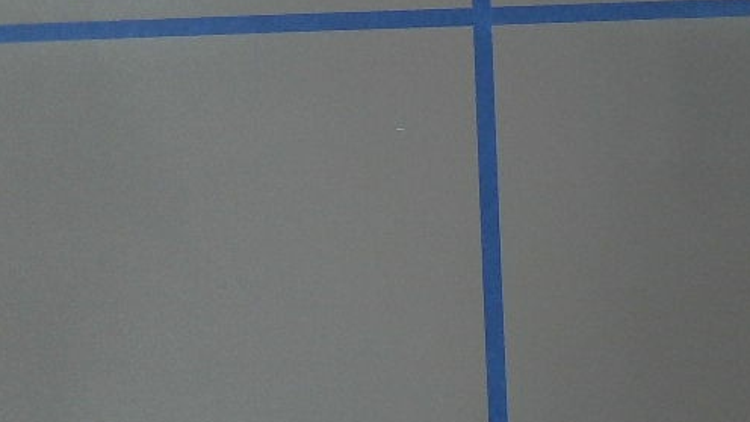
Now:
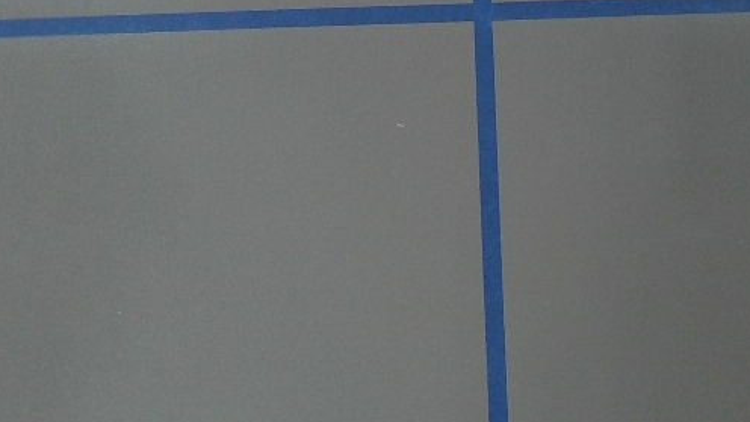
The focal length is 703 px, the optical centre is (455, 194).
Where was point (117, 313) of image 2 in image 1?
[119, 316]
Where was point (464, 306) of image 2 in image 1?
[464, 309]
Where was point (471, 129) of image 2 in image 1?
[470, 133]
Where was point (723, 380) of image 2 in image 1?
[722, 383]
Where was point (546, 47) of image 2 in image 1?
[545, 51]
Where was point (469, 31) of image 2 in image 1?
[468, 35]
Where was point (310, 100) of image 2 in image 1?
[311, 104]
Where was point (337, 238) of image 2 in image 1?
[338, 241]
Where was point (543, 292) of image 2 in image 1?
[543, 295]
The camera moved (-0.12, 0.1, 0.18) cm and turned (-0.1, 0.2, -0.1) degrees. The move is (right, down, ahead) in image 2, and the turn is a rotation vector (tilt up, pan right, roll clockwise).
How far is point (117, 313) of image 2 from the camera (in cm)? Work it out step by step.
In image 1: (119, 316)
Lens distortion: small
With the camera's turn undone = (119, 316) rotated by (0.1, -0.2, 0.1) degrees = (116, 314)
Shift in x = 116 - 117 = -1 px, too small to triangulate
Depth by eye: about 36.7 cm
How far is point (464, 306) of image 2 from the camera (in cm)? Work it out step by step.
In image 1: (464, 309)
Lens distortion: small
With the camera's turn undone = (464, 309) rotated by (0.1, -0.2, 0.1) degrees = (461, 308)
Shift in x = 461 - 464 = -3 px, too small to triangulate
Depth by eye: about 36.7 cm
